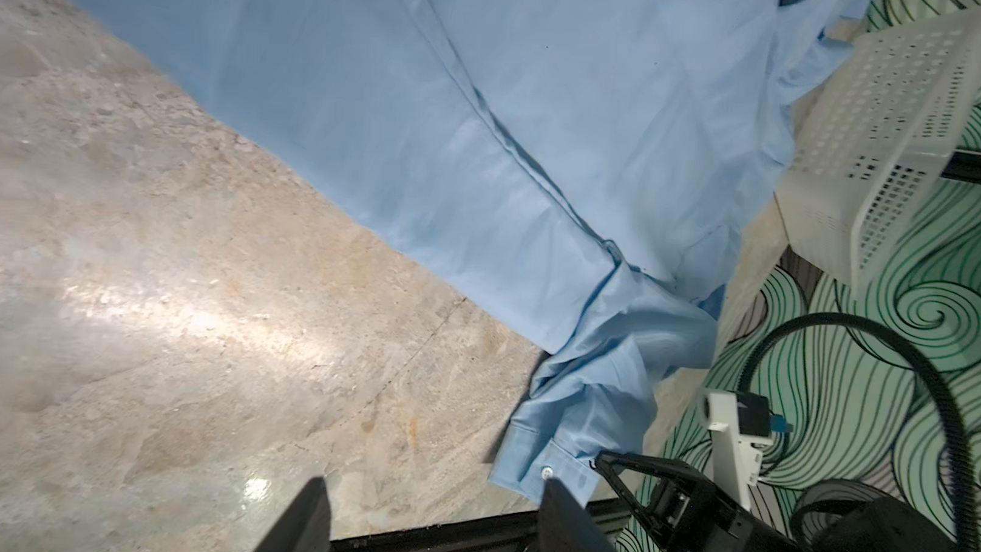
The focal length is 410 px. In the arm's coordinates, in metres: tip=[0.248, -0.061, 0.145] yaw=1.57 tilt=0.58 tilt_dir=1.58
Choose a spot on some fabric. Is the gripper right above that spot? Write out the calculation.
Fabric: pixel (521, 66)
Where the gripper would land: (268, 259)
Gap right in the picture ~ 0.153 m
Gap up in the picture ~ 0.078 m
Picture right, in the arm's axes = (cos(yaw), sin(yaw)) = (cos(1.57), sin(1.57)) = (0.001, 1.000)
Picture up, in the arm's axes = (-sin(yaw), cos(yaw)) = (-1.000, 0.001)
Move = gap right * picture right + gap up * picture up = 0.153 * (0.001, 1.000) + 0.078 * (-1.000, 0.001) = (-0.078, 0.153) m
Target = tip + move = (0.248, -0.061) + (-0.078, 0.153) = (0.170, 0.092) m
Distance to move = sqrt((-0.078)**2 + 0.153**2) = 0.172 m
Lined up (within 0.02 m)? 0.172 >= 0.02, so no
